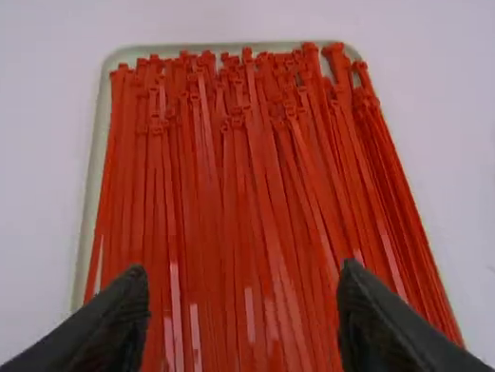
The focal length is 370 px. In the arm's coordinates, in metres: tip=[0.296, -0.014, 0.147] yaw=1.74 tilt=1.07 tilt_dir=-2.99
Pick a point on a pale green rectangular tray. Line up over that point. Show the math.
Pale green rectangular tray: at (91, 200)
Going straight down, the gripper lands at: (234, 355)
Offset right in the picture ≈ -0.115 m
Offset up in the picture ≈ 0.107 m
Picture right, in the arm's axes = (cos(yaw), sin(yaw)) = (cos(1.74), sin(1.74)) = (-0.168, 0.986)
Picture up, in the arm's axes = (-sin(yaw), cos(yaw)) = (-0.986, -0.168)
Move = offset right × picture right + offset up × picture up = -0.115 × (-0.168, 0.986) + 0.107 × (-0.986, -0.168) = (-0.086, -0.131) m
New position = tip + move = (0.296, -0.014) + (-0.086, -0.131) = (0.210, -0.145) m
Length of the move = √((-0.086)² + (-0.131)²) = 0.157 m
Lined up already (within 0.02 m)? 0.157 ≥ 0.02, so no
